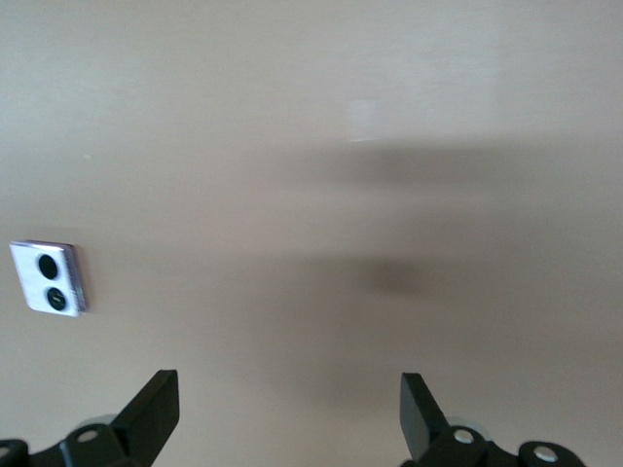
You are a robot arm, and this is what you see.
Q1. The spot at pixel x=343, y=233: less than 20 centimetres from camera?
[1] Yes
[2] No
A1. 2

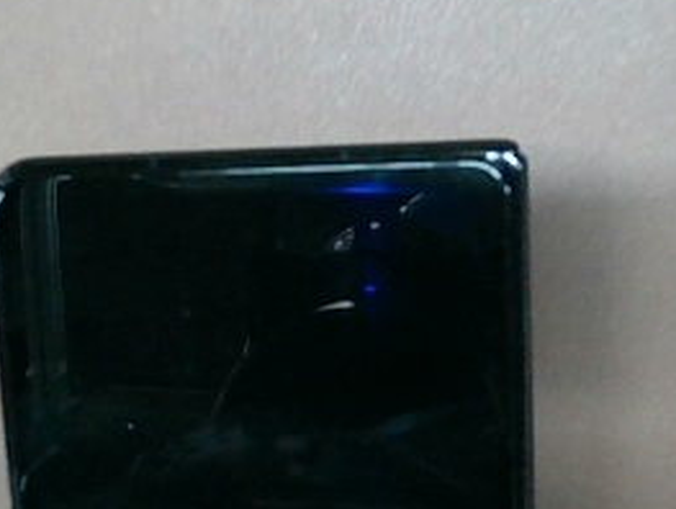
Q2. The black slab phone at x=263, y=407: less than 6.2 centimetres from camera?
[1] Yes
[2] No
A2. 2

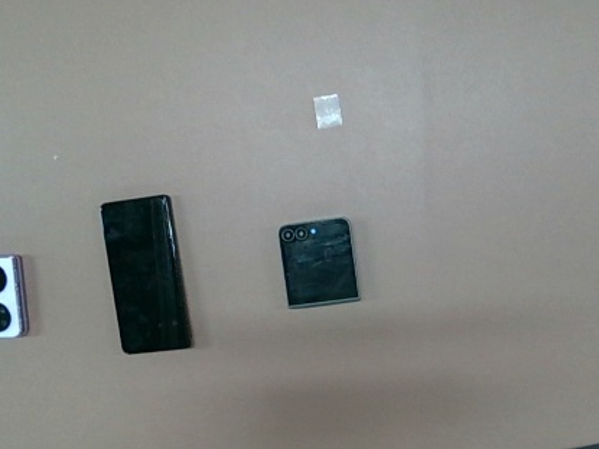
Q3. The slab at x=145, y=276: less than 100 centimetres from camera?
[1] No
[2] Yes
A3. 2

